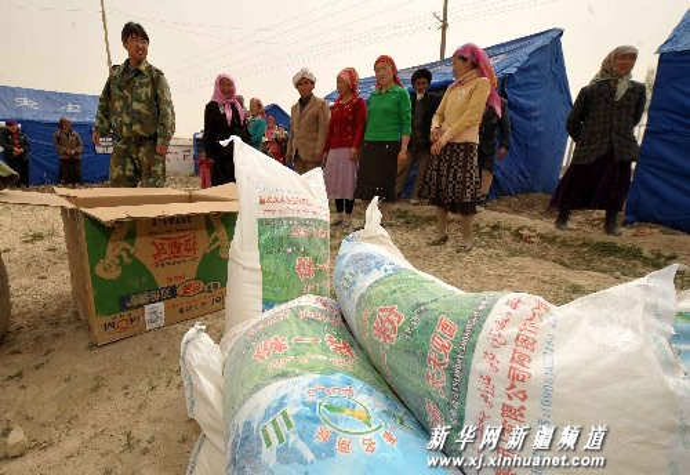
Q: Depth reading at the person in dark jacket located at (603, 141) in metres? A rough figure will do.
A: 3.9 m.
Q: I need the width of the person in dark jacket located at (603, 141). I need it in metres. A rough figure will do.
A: 0.6 m.
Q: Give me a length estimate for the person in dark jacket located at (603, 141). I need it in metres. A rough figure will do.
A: 1.5 m.
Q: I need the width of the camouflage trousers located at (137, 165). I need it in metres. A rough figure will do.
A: 0.4 m.
